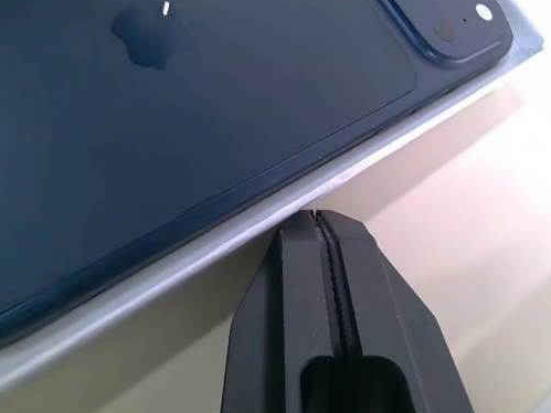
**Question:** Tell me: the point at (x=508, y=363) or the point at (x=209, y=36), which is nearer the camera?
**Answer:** the point at (x=209, y=36)

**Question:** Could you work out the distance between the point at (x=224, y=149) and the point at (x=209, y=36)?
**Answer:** 1.0 in

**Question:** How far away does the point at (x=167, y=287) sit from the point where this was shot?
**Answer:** 3.1 in

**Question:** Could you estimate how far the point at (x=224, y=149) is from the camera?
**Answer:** 3.3 in

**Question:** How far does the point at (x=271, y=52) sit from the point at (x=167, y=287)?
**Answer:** 2.1 in

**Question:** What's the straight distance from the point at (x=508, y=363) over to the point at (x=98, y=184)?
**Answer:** 4.3 in

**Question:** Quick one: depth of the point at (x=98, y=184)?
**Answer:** 2.9 in

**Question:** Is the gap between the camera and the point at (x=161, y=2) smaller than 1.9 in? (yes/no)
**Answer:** no

